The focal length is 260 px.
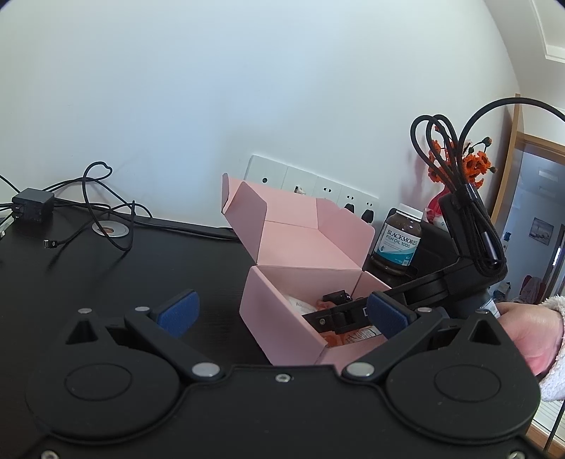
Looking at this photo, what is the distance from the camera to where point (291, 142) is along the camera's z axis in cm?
54.4

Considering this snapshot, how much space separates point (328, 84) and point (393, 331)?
1.895 feet

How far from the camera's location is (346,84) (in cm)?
55.7

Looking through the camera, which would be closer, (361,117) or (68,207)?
(68,207)

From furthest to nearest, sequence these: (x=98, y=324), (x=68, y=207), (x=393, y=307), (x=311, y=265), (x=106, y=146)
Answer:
(x=106, y=146), (x=68, y=207), (x=311, y=265), (x=393, y=307), (x=98, y=324)

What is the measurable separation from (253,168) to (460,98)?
96.5 centimetres

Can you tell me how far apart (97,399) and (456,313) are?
223 millimetres

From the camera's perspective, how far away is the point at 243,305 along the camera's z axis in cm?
24.7

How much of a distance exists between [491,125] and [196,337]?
65.19 inches

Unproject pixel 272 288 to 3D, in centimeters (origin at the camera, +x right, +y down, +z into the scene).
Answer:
(-0.9, 4.7, 21.4)

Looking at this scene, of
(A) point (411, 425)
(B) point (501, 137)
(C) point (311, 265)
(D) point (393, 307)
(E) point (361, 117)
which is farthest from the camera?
(B) point (501, 137)

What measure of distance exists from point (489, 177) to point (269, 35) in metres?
1.497

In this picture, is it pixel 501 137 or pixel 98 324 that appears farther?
pixel 501 137

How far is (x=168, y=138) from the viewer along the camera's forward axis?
0.418 m

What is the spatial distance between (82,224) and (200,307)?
230 millimetres

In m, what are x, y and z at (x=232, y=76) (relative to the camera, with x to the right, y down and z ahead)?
(-0.095, -0.290, 0.432)

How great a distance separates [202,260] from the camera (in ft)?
1.157

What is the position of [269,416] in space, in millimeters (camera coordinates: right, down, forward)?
(-3, 39, 45)

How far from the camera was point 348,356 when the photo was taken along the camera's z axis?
0.173 meters

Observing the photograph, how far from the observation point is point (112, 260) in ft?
0.854

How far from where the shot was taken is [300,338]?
17.6 cm

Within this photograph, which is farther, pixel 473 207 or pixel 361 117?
pixel 361 117

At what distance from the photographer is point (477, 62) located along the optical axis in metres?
0.831
